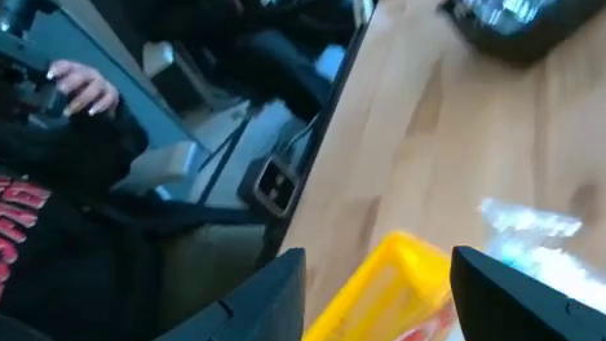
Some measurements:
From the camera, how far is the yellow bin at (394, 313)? 9.8 in
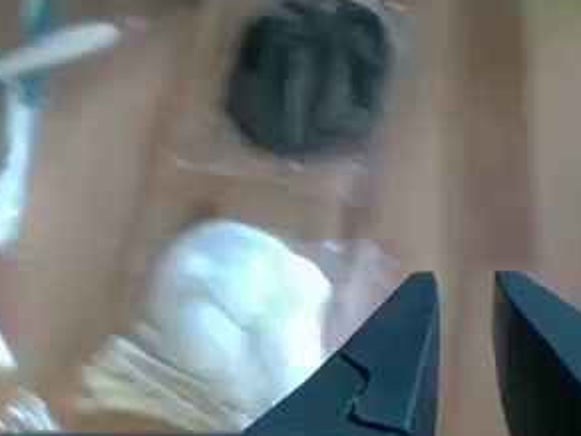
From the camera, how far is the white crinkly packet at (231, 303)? 10.0 in
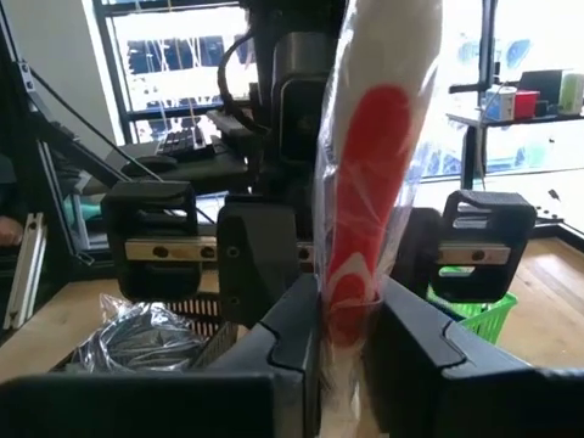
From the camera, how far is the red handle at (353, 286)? 3.2 in
